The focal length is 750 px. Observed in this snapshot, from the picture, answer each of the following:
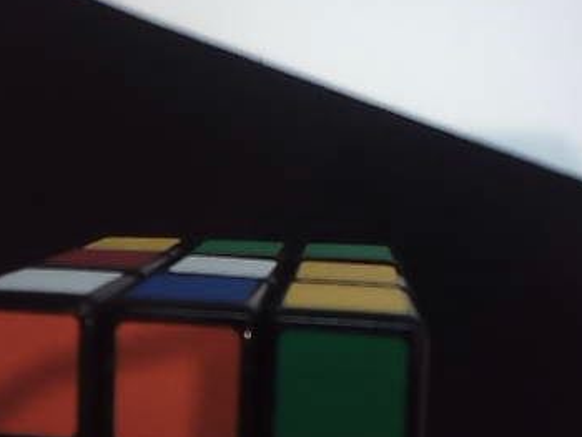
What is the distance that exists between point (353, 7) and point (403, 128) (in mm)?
54

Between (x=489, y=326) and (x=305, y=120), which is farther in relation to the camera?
(x=305, y=120)

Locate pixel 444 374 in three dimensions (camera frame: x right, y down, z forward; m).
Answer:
(0.052, 0.053, 0.260)

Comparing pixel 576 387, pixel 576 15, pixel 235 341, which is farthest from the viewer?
pixel 576 15

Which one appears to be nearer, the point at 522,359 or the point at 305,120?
the point at 522,359

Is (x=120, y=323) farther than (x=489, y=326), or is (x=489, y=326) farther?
(x=489, y=326)

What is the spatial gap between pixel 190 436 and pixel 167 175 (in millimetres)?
204

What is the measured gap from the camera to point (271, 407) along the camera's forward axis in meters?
0.090

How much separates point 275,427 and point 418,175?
19.4 cm

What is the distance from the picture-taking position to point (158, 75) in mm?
296

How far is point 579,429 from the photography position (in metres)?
0.251

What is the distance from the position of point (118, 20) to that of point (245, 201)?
9.4cm

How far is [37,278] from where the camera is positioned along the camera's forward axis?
10.2 centimetres

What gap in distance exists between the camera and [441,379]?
0.852 ft

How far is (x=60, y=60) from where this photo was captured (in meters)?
0.303

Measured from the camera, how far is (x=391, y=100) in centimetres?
28.3

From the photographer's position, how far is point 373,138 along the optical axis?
279 mm

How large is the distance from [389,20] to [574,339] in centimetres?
13.3

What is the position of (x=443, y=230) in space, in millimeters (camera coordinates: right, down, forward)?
(54, 4, 269)

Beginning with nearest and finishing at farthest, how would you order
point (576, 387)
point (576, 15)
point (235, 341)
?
point (235, 341) < point (576, 387) < point (576, 15)

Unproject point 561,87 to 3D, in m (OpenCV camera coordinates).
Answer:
(0.097, -0.048, 0.275)

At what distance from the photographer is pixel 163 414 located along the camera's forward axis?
0.091 metres

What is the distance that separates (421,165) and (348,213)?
3.2 centimetres
